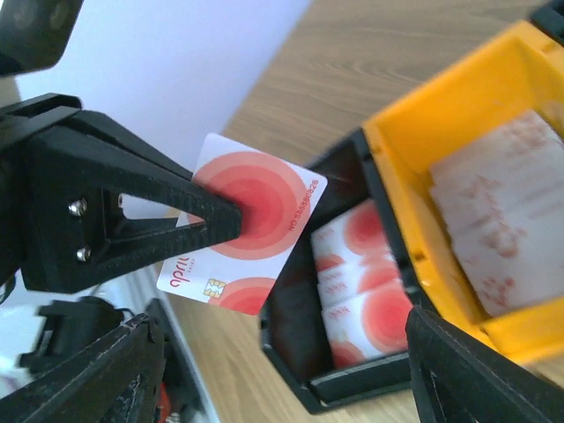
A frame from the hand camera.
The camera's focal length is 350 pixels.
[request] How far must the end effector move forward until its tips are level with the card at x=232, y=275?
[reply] roughly 0.065 meters
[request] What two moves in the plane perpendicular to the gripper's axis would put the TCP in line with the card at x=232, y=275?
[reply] 0.025 meters to the left, 0.029 meters down
